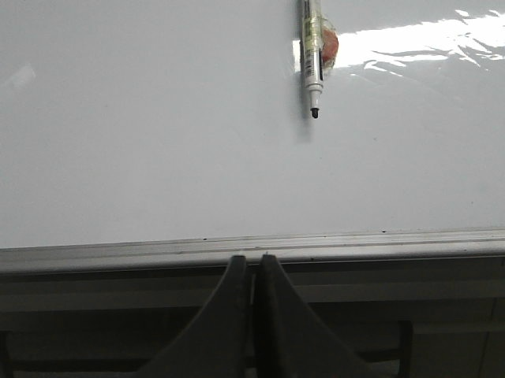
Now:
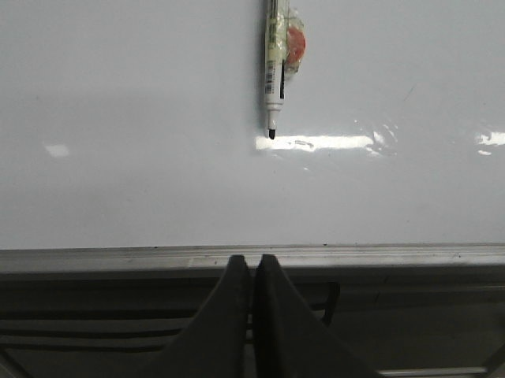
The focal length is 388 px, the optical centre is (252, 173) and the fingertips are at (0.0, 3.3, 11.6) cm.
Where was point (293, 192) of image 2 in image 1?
[342, 177]
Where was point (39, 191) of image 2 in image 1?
[98, 188]
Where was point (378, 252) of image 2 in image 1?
[446, 237]
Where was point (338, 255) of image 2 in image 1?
[401, 242]
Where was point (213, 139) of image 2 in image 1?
[259, 131]
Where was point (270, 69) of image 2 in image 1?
[308, 57]
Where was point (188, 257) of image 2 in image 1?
[238, 248]
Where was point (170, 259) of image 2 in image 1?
[219, 250]
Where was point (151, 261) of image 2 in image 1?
[200, 253]
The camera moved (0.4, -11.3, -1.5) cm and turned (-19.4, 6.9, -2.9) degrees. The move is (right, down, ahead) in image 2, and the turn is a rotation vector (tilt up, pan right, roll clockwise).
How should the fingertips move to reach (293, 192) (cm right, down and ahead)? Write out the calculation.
In image 1: (342, 177)
Lens distortion: small
Without the rotation = (342, 177) rotated by (19.4, -6.9, 2.9) degrees = (300, 46)
Shift in y = 46 - 192 = -146 px
Pixels from centre = 46 - 173 = -127 px
Depth = (focal length · move down - pixels from centre · move ahead) / shift = (388 · (-11.3) - (-127) · (-1.5)) / (-146) = (-4384.4 - 190.5) / (-146) = -4574.9 / (-146) = 31.3 cm
Right of the camera = (x - centre x) · depth / focal length = (293 - 252) · 31.3 / 388 = 3.3 cm
Down from the camera = (y - centre y) · depth / focal length = (192 - 173) · 31.3 / 388 = 1.5 cm
Offset = (right, down, depth) - fingertips = (3.3, 1.5, 31.3) - (0.0, 3.3, 11.6) = (3.3, -1.8, 19.7) cm
Between the fingers? no
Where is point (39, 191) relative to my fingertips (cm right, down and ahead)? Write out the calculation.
In image 1: (98, 188)
Lens distortion: small
Without the rotation = (98, 188) rotated by (19.4, -6.9, 2.9) degrees = (34, 39)
Shift in y = 39 - 191 = -152 px
Pixels from centre = 39 - 173 = -134 px
Depth = (focal length · move down - pixels from centre · move ahead) / shift = (388 · (-11.3) - (-134) · (-1.5)) / (-152) = (-4384.4 - 201) / (-152) = -4585.4 / (-152) = 30.2 cm
Right of the camera = (x - centre x) · depth / focal length = (39 - 252) · 30.2 / 388 = -16.6 cm
Down from the camera = (y - centre y) · depth / focal length = (191 - 173) · 30.2 / 388 = 1.4 cm
Offset = (right, down, depth) - fingertips = (-16.6, 1.4, 30.2) - (0.0, 3.3, 11.6) = (-16.6, -1.9, 18.6) cm
Between the fingers? no
